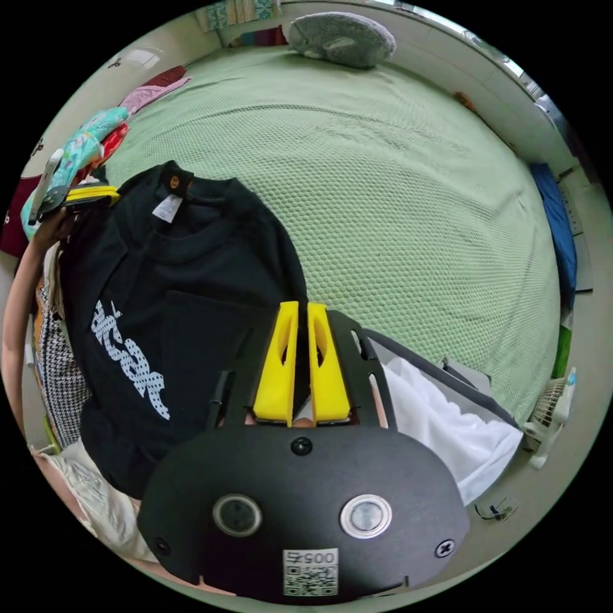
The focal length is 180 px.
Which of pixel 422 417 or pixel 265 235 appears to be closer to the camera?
pixel 422 417

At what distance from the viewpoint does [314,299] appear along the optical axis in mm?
174

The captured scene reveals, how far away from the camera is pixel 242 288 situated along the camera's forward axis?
0.553 ft

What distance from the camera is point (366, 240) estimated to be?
0.177 metres

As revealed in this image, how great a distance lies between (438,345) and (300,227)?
0.205 metres

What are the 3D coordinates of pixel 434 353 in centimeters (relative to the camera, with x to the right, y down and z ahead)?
(14.5, 4.9, 16.9)

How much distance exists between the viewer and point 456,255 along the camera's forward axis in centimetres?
17.9

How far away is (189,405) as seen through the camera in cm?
16.6

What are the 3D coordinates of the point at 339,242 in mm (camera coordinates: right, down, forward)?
(33, -71, 177)

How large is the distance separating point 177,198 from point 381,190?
25.2cm

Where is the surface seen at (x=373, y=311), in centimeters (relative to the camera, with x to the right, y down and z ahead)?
(6.7, 0.1, 17.3)

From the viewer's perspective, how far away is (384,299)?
0.174 meters

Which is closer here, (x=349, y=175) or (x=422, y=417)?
(x=422, y=417)

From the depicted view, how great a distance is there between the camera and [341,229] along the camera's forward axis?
0.582 ft

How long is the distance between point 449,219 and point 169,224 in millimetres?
373

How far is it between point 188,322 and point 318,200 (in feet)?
0.652

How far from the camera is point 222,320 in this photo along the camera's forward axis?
0.168 metres

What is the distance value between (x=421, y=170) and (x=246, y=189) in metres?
0.249

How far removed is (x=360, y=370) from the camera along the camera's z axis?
74 millimetres

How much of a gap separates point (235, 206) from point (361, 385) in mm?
204
